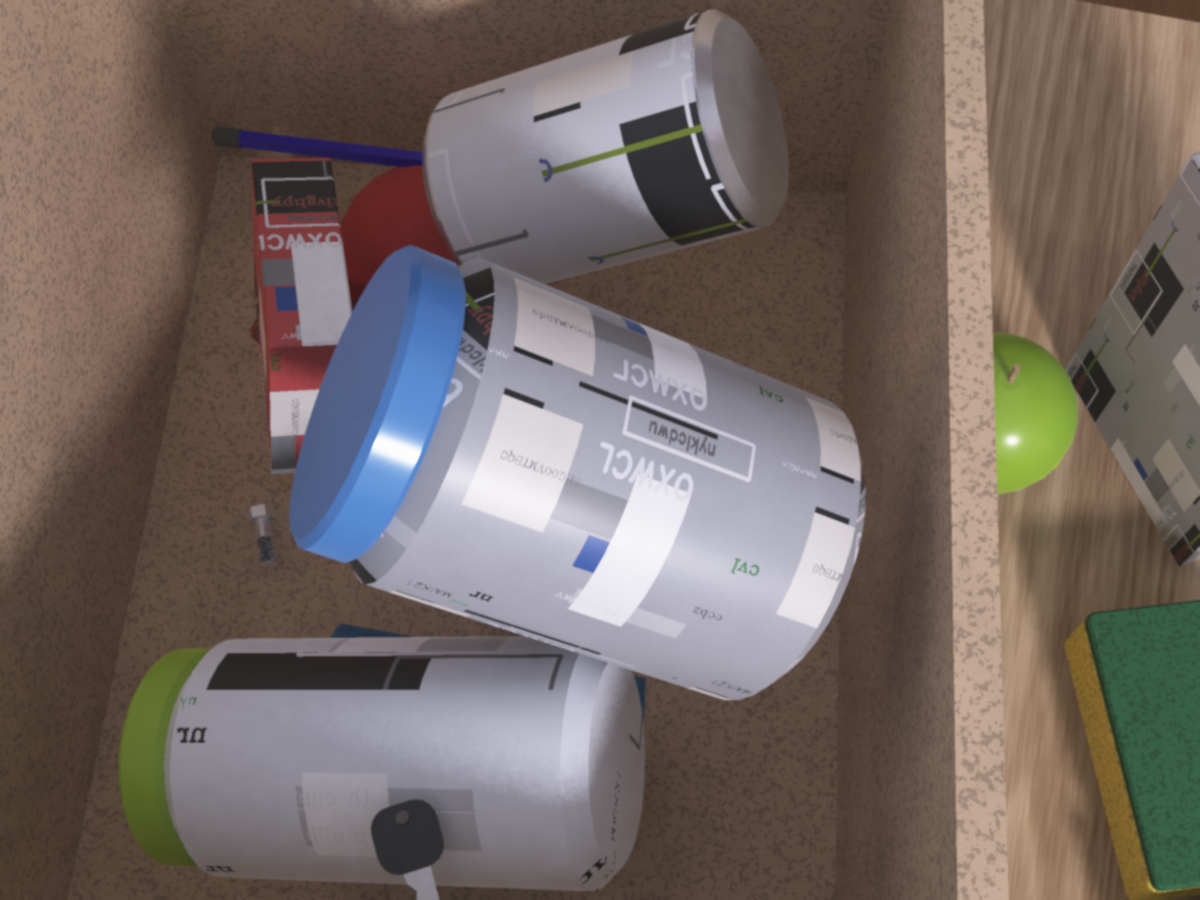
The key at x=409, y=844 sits 426 mm from the camera.
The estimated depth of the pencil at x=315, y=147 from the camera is 623 mm.
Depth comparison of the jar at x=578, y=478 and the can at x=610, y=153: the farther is the can.
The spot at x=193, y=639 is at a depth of 612 mm.
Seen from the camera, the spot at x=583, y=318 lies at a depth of 400 mm.
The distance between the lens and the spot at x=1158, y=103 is 715 mm.
